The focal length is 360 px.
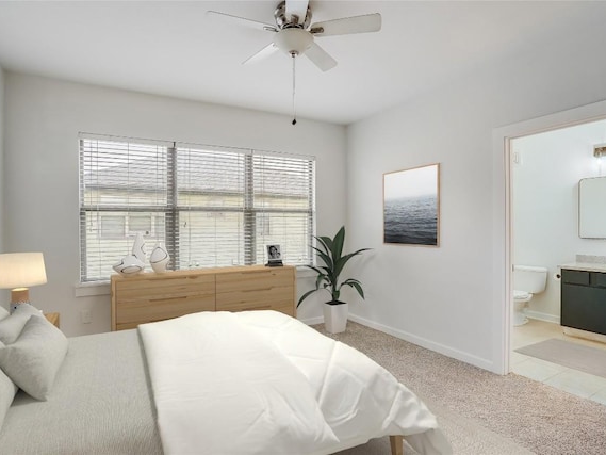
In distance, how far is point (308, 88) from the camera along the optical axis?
3482 millimetres

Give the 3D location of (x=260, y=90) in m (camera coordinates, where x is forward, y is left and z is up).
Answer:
(3.50, 0.41, 1.33)

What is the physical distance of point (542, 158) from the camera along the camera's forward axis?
470cm

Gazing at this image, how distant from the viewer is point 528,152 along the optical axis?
4.78 metres

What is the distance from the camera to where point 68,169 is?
3268 mm

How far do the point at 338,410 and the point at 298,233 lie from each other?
3082mm

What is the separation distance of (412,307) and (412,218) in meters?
0.93

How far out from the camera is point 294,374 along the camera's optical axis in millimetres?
1612

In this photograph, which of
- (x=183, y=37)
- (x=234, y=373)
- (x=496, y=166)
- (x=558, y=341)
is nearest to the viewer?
(x=234, y=373)

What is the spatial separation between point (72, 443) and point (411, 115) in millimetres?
3765

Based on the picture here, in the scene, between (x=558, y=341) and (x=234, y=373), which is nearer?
(x=234, y=373)

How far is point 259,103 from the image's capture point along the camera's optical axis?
391 cm

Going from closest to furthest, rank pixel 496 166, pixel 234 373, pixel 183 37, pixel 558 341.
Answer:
pixel 234 373
pixel 183 37
pixel 496 166
pixel 558 341

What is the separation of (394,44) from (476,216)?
162 cm

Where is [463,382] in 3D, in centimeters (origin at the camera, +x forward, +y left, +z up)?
(289, -127, -122)

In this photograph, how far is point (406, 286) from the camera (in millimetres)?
3916

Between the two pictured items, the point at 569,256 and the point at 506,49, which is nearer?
the point at 506,49

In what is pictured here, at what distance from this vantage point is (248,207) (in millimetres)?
4193

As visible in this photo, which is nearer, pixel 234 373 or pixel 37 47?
pixel 234 373

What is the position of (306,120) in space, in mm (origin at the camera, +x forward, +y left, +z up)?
(4517, -38, 1331)

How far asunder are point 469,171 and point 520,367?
178 cm

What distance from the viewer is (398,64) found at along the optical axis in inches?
117

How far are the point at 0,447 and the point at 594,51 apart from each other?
3.71 meters
